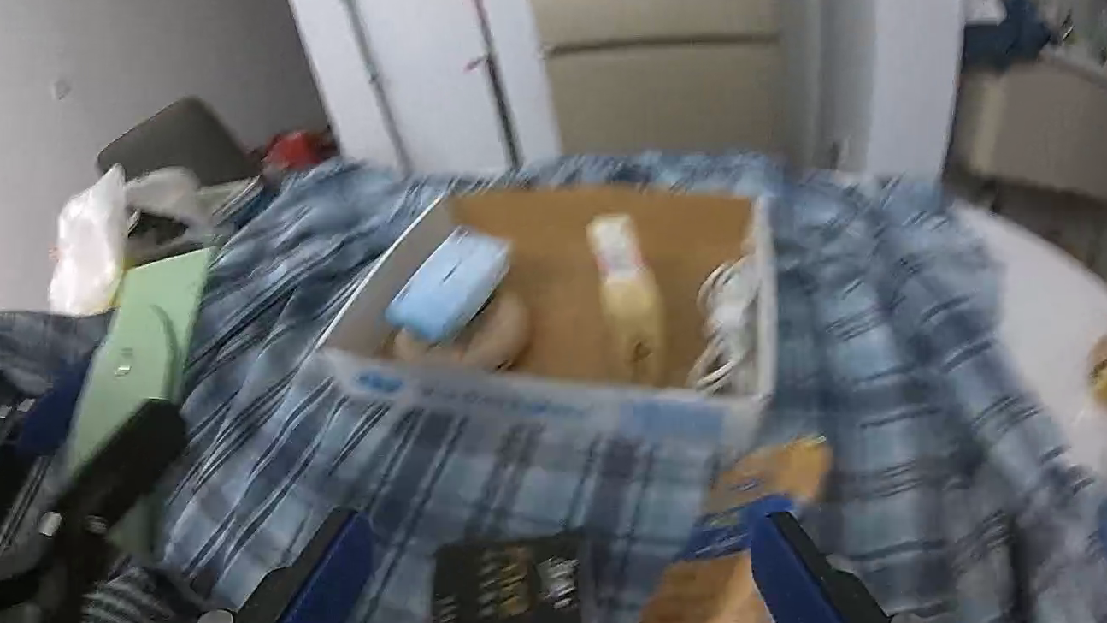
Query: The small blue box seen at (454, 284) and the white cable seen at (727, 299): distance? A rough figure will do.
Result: Measured in 3D, the distance from the small blue box seen at (454, 284) to the white cable seen at (727, 299) is 0.16 m.
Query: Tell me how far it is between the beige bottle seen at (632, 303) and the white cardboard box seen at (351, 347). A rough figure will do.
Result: The distance separating the beige bottle seen at (632, 303) and the white cardboard box seen at (351, 347) is roughly 0.17 m.
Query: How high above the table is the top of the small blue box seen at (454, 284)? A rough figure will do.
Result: The top of the small blue box seen at (454, 284) is 0.05 m above the table.
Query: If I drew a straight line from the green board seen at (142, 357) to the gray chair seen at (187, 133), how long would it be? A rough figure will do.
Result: The distance separating the green board seen at (142, 357) and the gray chair seen at (187, 133) is roughly 1.05 m.
